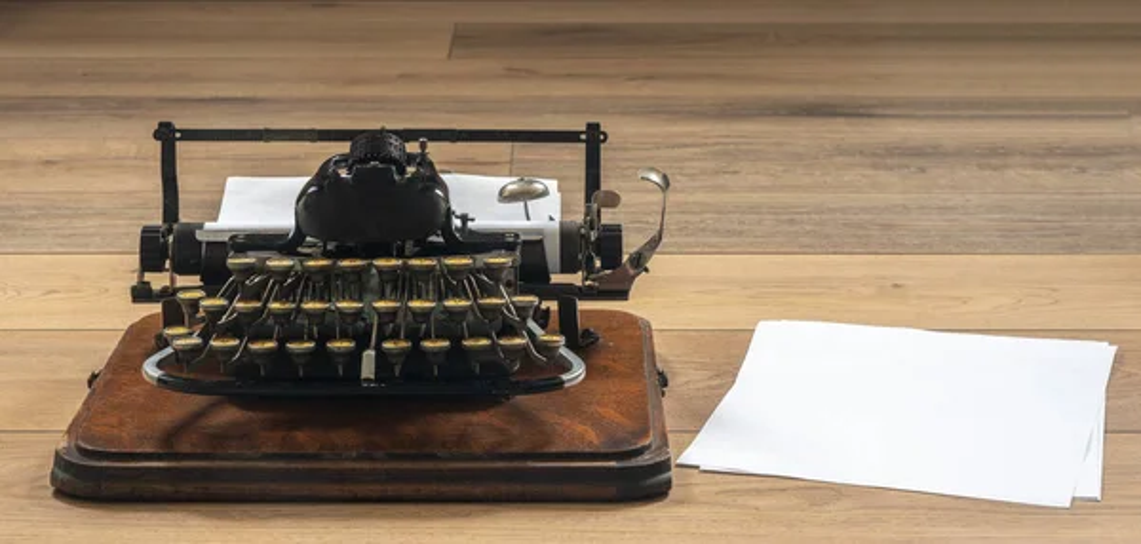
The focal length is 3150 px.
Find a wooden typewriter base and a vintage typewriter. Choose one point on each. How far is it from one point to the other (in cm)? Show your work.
Wooden typewriter base: pixel (377, 436), depth ≈ 177.3 cm
Vintage typewriter: pixel (383, 274), depth ≈ 176.8 cm
Difference across the image ≈ 9.1 cm
Depth difference = 177.3 − 176.8 = 0.5 cm
Distance = √(difference across the image² + depth difference²) = √(9.1² + 0.5²) = 9.1 cm
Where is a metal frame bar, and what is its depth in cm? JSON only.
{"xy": [413, 134], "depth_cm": 185.5}
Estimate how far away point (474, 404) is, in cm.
181.4
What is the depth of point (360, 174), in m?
1.766
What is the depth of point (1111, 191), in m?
2.338
